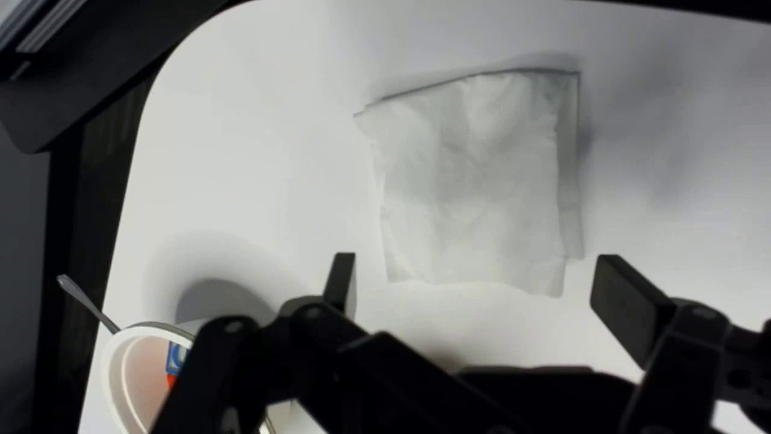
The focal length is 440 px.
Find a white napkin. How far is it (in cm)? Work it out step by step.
Location: (472, 136)
Edge pixels: (465, 78), (471, 281)
Size in pixels = sqrt((471 - 465)^2 + (281 - 78)^2) = 203 px
Physical size: about 11.2 cm
Distance = focal length * physical size / size in pixels = 440 * 11.2 / 203 = 24.3 cm
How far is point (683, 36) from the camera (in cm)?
18.1
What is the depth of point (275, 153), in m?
0.278
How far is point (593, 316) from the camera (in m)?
0.235
